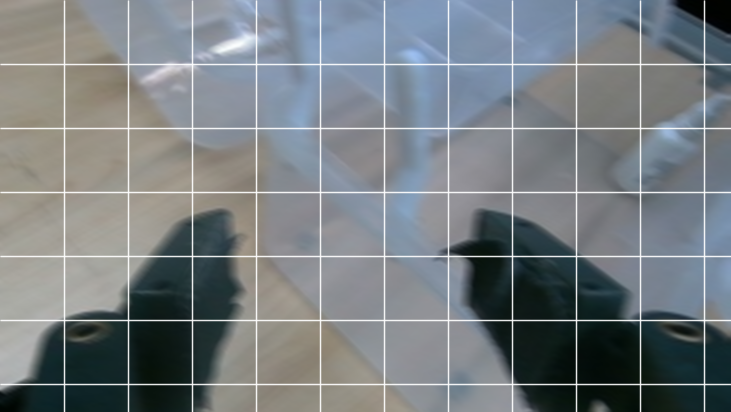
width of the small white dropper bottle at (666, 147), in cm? roughly 2.9 cm
